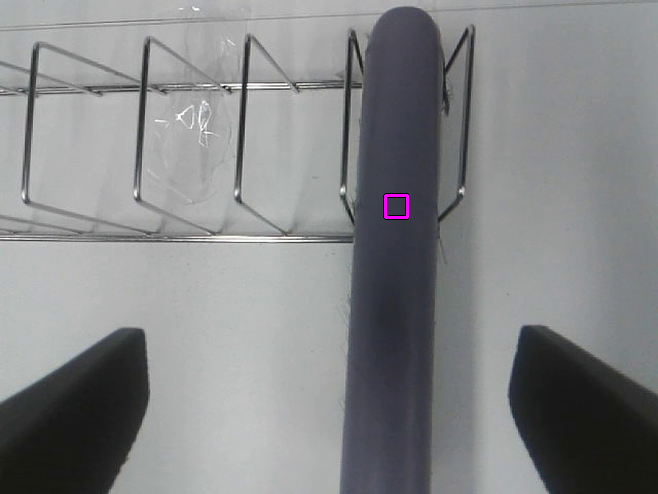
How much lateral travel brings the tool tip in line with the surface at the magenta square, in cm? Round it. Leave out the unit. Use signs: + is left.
-2

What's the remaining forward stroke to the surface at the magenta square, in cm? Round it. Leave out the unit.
6

